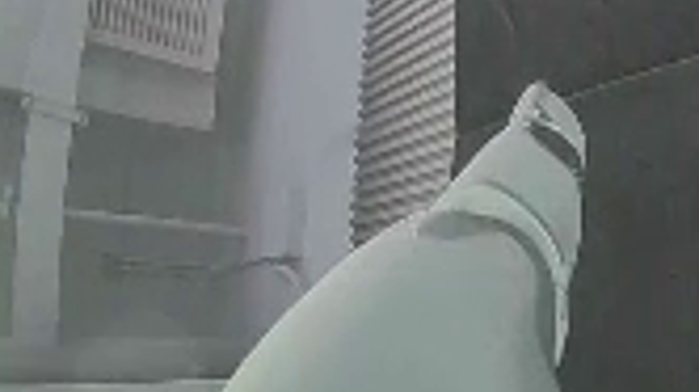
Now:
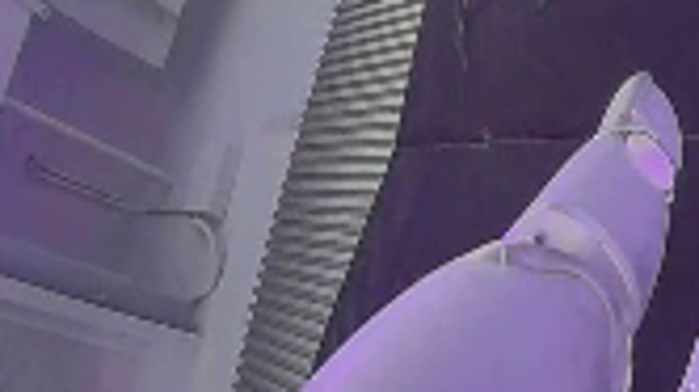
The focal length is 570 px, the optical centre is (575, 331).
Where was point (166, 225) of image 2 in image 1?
[250, 278]
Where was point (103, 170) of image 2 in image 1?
[175, 247]
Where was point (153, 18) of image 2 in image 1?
[191, 84]
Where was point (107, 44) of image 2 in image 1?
[151, 125]
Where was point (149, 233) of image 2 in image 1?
[235, 292]
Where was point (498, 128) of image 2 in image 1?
[562, 84]
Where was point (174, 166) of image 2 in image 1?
[245, 218]
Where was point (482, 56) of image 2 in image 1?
[528, 13]
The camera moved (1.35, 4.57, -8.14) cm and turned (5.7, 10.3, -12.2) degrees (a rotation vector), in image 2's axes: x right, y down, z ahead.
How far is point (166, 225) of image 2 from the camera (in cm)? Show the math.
Same point in image 1: (250, 278)
Lens distortion: too large to triangulate
Depth ≈ 165.9 cm
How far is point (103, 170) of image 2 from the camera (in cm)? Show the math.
Same point in image 1: (175, 247)
Lens distortion: too large to triangulate
Depth ≈ 153.2 cm
